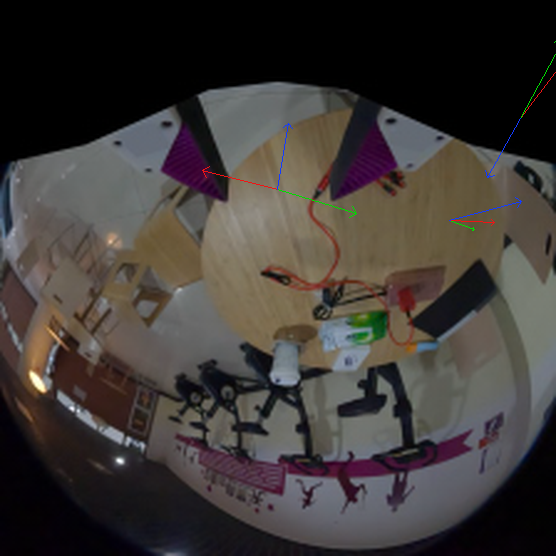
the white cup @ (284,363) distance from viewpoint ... 0.59 metres.
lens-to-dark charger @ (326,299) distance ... 0.48 metres.
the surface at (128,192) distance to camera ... 1.21 metres.
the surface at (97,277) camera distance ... 1.97 metres.
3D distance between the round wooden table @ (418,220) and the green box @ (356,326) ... 0.33 metres.
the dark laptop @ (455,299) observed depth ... 0.48 metres.
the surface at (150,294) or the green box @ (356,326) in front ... The green box @ (356,326).
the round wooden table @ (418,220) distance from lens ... 0.35 metres.
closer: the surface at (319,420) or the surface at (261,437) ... The surface at (319,420).
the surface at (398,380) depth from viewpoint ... 1.36 metres.
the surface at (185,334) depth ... 2.50 metres.
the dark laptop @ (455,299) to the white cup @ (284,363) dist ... 0.56 metres.
